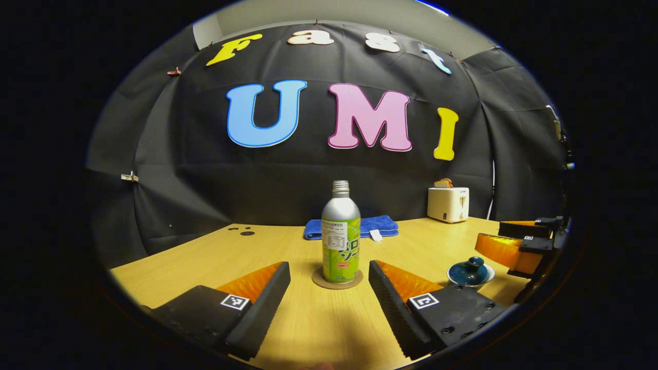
[request] Please work out how wide the bottle at (341,215) is. I need it in cm.
[reply] 6.1
[request] distance from camera to the bottle at (341,215)? I need it in cm.
[reply] 24.0
[request] Which lies at a shorter distance from the camera: the round brown coaster or the blue towel?
[reply] round brown coaster
